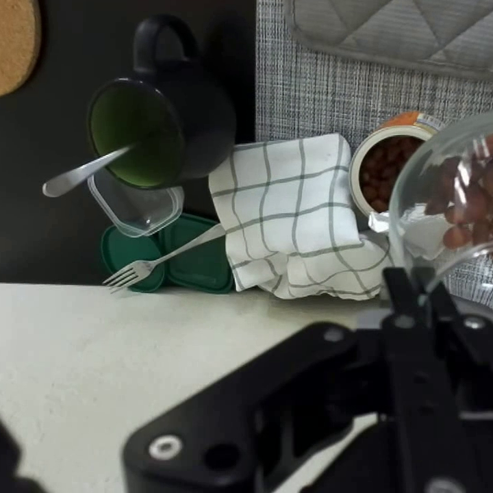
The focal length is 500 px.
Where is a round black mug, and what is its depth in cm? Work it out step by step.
Pixel: (162, 110)
Edges: (92, 145), (212, 76)
Span in the image = sqrt((212 - 92)^2 + (145 - 76)^2) = 138 px
Real span: about 11.5 cm
Distance from the camera = focal length * real span / span in the image = 500 * 11.5 / 138 = 41.7 cm
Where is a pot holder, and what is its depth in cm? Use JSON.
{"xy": [463, 38], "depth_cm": 39.2}
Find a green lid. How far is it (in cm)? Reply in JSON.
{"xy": [122, 248], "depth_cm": 58.9}
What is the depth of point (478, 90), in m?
0.415
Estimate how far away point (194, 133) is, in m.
0.393
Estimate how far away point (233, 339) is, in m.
0.523
